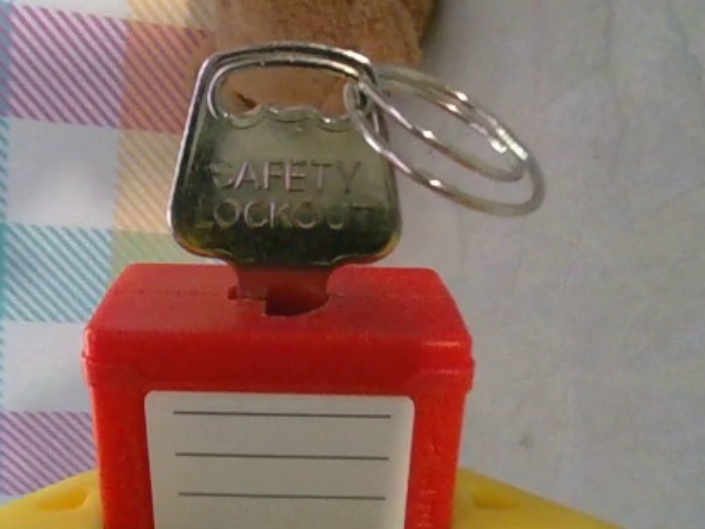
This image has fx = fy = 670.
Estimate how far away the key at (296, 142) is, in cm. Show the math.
Real size ≈ 2.8 cm
Endpoints: (272, 292), (313, 46)
Apparent size = √((313 - 272)² + (292 - 46)²) = 249 px
Depth = focal length × real size / apparent size = 670 × 2.8 / 249 = 7.5 cm
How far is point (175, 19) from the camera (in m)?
0.54
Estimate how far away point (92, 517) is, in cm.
7.6
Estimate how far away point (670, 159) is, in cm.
21.5
